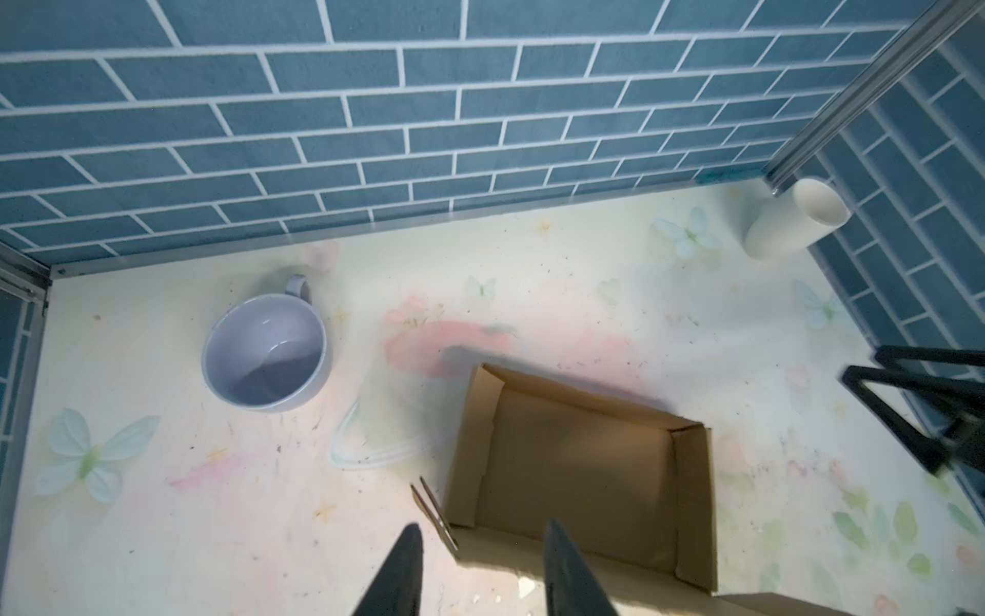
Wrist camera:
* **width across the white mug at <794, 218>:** 8.5 cm
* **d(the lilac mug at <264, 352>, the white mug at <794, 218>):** 75.9 cm
